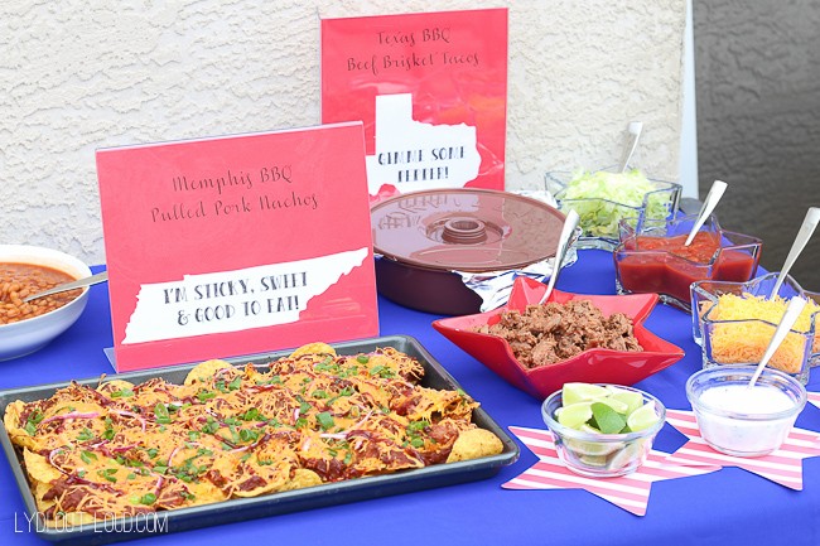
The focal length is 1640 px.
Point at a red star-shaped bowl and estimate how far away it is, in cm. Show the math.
Pixel: (569, 367)
Opposite edges: (433, 327), (683, 349)
Size in pixels = √((683 - 433)² + (349 - 327)²) = 251 px
Physical size ≈ 24.9 cm
Depth = focal length · physical size / size in pixels = 1640 · 24.9 / 251 = 162.7 cm
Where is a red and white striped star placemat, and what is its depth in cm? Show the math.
Pixel: (599, 487)
Opposite edges: (503, 484), (718, 469)
Size in pixels = √((718 - 503)² + (484 - 469)²) = 216 px
Physical size ≈ 19.9 cm
Depth = focal length · physical size / size in pixels = 1640 · 19.9 / 216 = 151.1 cm
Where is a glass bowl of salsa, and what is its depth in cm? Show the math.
Pixel: (680, 261)
Opposite edges: (615, 261), (760, 252)
Size in pixels = √((760 - 615)² + (261 - 252)²) = 145 px
Physical size ≈ 16.6 cm
Depth = focal length · physical size / size in pixels = 1640 · 16.6 / 145 = 187.8 cm
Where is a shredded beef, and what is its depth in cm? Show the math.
Pixel: (562, 332)
Opposite edges: (476, 331), (632, 329)
Size in pixels = √((632 - 476)² + (331 - 329)²) = 156 px
Physical size ≈ 15.8 cm
Depth = focal length · physical size / size in pixels = 1640 · 15.8 / 156 = 166.1 cm
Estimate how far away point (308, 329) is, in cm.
176.8
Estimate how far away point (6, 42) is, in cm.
190.7
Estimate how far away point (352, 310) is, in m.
1.780
